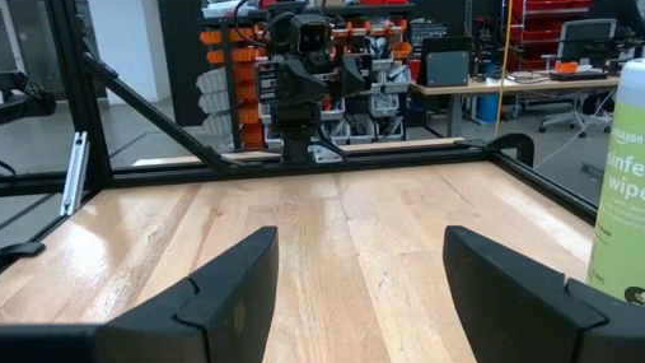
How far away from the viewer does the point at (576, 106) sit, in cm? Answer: 425.8
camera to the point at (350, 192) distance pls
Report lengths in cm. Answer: 66.3
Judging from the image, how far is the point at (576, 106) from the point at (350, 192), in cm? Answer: 452.2
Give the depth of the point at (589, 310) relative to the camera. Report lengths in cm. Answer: 6.3
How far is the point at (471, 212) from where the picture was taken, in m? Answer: 0.565
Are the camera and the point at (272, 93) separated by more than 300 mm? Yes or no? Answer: yes
